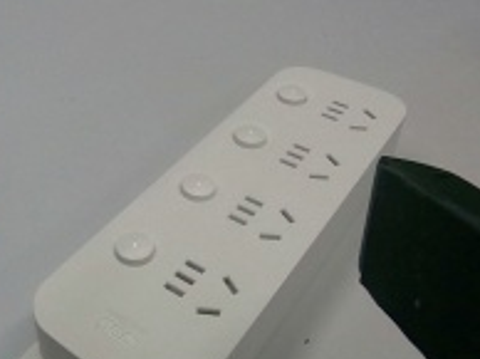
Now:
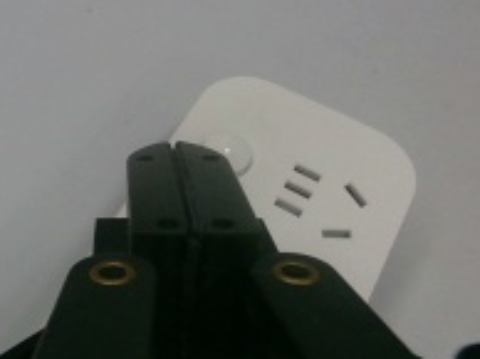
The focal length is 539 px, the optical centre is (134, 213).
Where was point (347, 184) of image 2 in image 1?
[365, 110]
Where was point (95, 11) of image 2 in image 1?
[205, 58]
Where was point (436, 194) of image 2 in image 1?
[429, 148]
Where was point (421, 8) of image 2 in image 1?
[419, 64]
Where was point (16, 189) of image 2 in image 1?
[156, 132]
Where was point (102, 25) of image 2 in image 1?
[210, 64]
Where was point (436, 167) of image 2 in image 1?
[429, 135]
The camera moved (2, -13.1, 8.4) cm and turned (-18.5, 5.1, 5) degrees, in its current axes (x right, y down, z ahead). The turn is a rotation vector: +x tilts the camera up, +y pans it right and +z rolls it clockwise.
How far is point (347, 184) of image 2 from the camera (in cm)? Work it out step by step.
Match in image 1: (365, 110)
Lens distortion: small
With the camera's turn undone = (365, 110) rotated by (18.5, -5.1, -5) degrees = (317, -103)
Parallax in y = -103 - 184 = -287 px
Pixels from centre = -103 - 213 = -316 px
Depth = (focal length * move down - pixels from centre * move ahead) / parallax = (539 * (-13.1) - (-316) * 8.4) / (-287) = (-7060.9 - (-2654.4)) / (-287) = -4406.5 / (-287) = 15.4 cm
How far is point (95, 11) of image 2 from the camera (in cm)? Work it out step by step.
Match in image 1: (205, 58)
Lens distortion: small
With the camera's turn undone = (205, 58) rotated by (18.5, -5.1, -5) degrees = (140, -161)
Parallax in y = -161 - 11 = -172 px
Pixels from centre = -161 - 213 = -374 px
Depth = (focal length * move down - pixels from centre * move ahead) / parallax = (539 * (-13.1) - (-374) * 8.4) / (-172) = (-7060.9 - (-3141.6)) / (-172) = -3919.3 / (-172) = 22.8 cm
